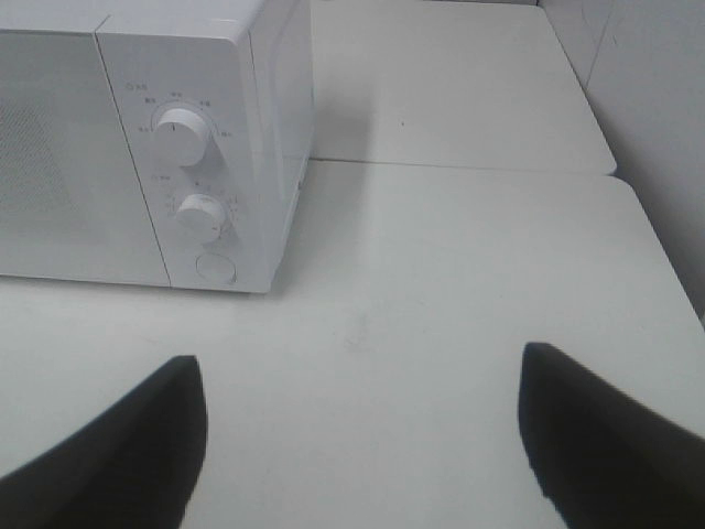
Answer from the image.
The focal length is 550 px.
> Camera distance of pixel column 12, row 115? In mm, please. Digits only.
401
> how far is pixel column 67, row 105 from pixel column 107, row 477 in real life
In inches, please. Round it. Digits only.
15
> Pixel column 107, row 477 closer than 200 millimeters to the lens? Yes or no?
yes
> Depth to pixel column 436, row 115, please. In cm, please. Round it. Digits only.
79
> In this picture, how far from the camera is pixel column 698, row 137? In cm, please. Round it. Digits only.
58
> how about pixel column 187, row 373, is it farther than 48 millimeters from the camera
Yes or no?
yes
